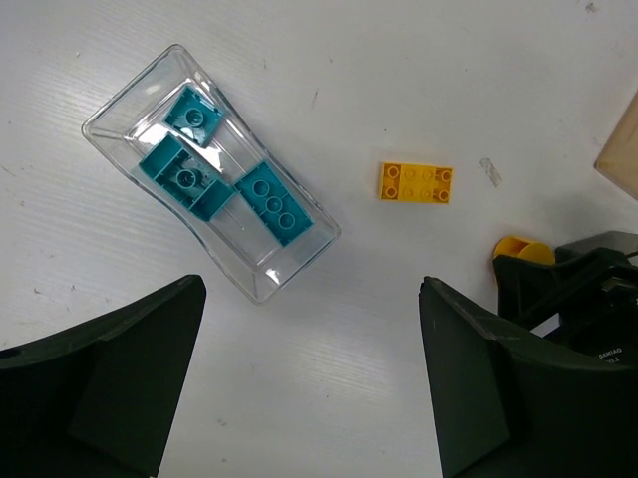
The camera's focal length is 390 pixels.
The flat yellow studded brick at column 416, row 182 lies at roughly 0.325 metres from the camera.
Depth-wise, of the spot at pixel column 408, row 432 and the spot at pixel column 363, row 29, the nearer is the spot at pixel column 363, row 29.
The depth of the spot at pixel column 531, row 105 is 0.352 metres.
Relative to the camera, the spot at pixel column 264, row 410 sits at a depth of 0.360 metres.
The distance from the camera to the spot at pixel column 308, row 49 is 0.304 metres.
Relative to the camera, the spot at pixel column 532, row 409 sits at a depth of 0.060 metres.
The camera is separated from the spot at pixel column 111, row 288 by 0.311 metres.
In the real scene, the spot at pixel column 308, row 49 and the flat yellow studded brick at column 416, row 182 are separated by 0.137 metres, point to point.
